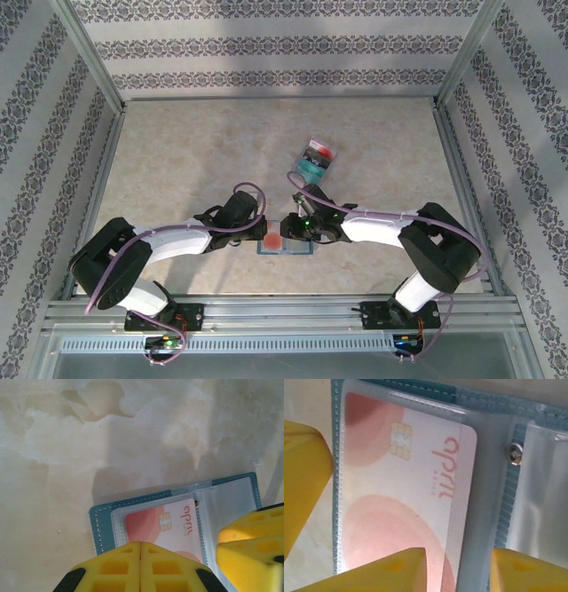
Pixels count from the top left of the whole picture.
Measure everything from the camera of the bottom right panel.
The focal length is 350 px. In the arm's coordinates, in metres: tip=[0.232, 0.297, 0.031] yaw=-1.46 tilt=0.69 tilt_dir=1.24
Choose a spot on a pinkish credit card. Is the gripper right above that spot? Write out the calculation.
Pinkish credit card: pixel (395, 510)
Where the gripper would land: (480, 549)
Gap right in the image ≈ -0.033 m
Gap up in the image ≈ 0.006 m
Image right, in the arm's axes = (cos(yaw), sin(yaw)) = (cos(-1.46), sin(-1.46)) = (0.111, -0.994)
Image up, in the arm's axes = (-sin(yaw), cos(yaw)) = (0.994, 0.111)
Move = gap right × image right + gap up × image up = -0.033 × (0.111, -0.994) + 0.006 × (0.994, 0.111) = (0.002, 0.033) m
Target = tip + move = (0.232, 0.297) + (0.002, 0.033) = (0.234, 0.330) m
Distance to move = √(0.002² + 0.033²) = 0.033 m
Lined up (within 0.02 m)? 0.033 ≥ 0.02, so no
